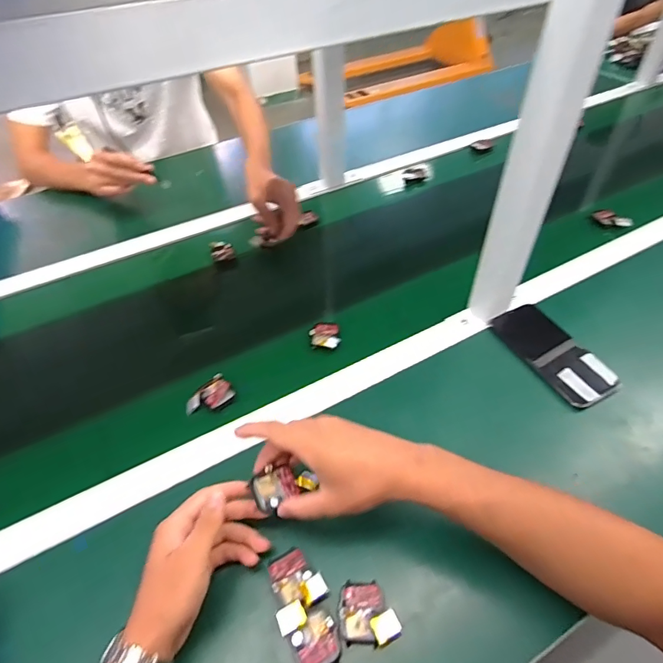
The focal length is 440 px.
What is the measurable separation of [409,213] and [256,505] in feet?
2.09

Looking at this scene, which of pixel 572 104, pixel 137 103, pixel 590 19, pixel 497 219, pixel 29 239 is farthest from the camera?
pixel 137 103

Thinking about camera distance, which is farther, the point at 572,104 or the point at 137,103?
the point at 137,103

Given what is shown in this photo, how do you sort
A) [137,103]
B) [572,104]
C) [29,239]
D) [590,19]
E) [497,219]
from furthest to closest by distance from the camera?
[137,103], [29,239], [497,219], [572,104], [590,19]

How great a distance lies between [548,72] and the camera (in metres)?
0.40

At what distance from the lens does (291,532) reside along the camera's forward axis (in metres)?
0.42

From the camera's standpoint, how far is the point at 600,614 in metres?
0.34

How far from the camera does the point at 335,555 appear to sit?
41.0 centimetres

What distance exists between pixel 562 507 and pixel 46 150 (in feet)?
3.51

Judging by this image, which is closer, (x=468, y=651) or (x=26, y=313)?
(x=468, y=651)

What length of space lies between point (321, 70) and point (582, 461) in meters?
0.68

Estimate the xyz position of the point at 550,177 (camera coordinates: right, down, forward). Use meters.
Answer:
(0.226, -0.159, 0.454)

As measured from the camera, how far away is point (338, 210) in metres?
0.93

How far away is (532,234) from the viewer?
50.2cm

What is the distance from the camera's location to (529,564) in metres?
0.35

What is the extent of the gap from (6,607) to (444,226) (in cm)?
78.8

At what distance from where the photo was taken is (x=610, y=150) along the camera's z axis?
50.80 inches

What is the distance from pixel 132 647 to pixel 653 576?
0.37 meters

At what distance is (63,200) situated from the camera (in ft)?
2.94

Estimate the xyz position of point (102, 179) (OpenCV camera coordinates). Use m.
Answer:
(-0.395, -0.263, 0.759)

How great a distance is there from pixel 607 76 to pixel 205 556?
4.988ft

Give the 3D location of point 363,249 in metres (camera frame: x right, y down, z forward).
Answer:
(0.067, -0.170, 0.914)

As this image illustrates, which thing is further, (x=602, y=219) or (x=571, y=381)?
(x=602, y=219)
